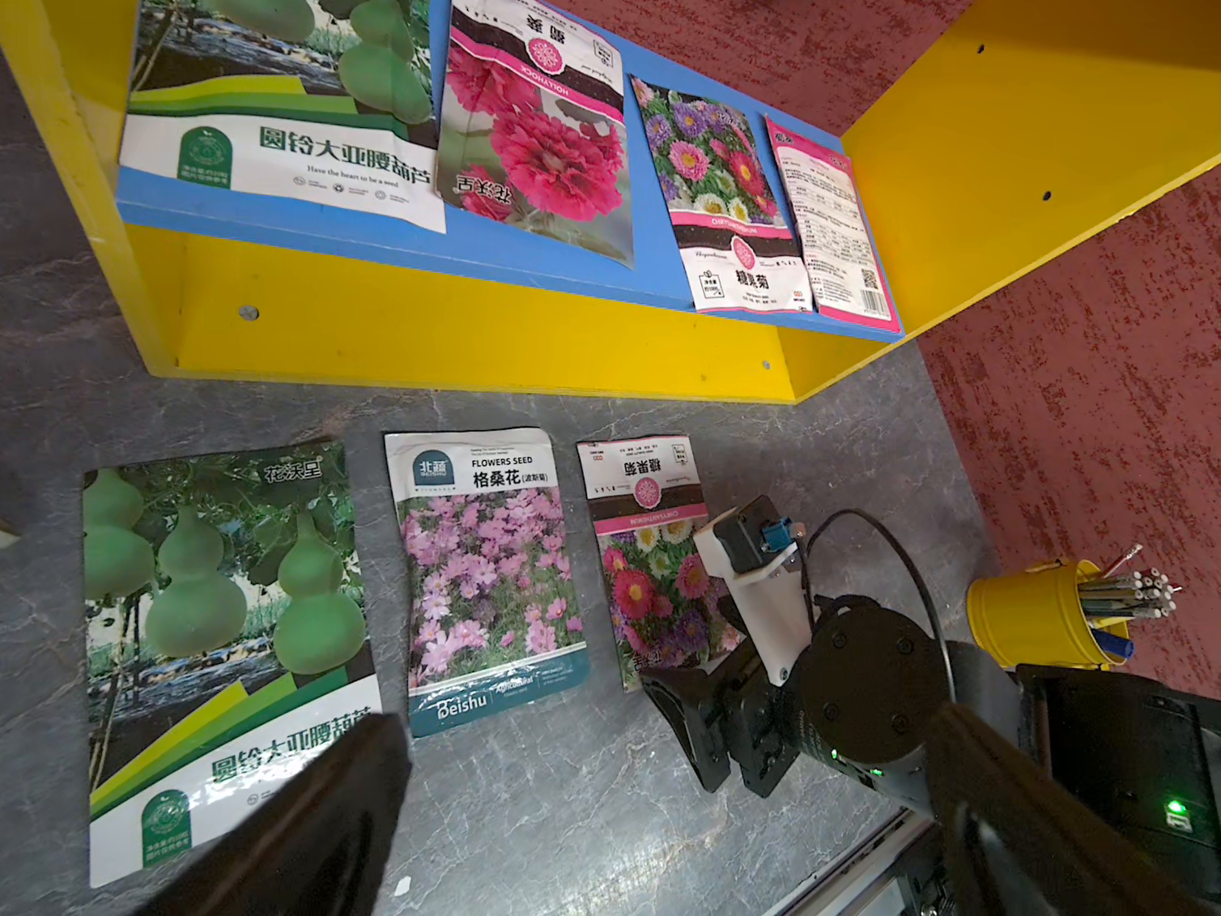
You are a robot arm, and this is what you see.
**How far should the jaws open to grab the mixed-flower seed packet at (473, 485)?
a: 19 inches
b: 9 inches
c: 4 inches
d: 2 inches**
c: 4 inches

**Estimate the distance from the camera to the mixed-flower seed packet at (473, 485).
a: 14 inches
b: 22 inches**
a: 14 inches

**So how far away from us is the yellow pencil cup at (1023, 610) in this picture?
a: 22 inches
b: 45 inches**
a: 22 inches

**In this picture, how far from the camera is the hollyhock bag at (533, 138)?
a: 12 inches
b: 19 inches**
a: 12 inches

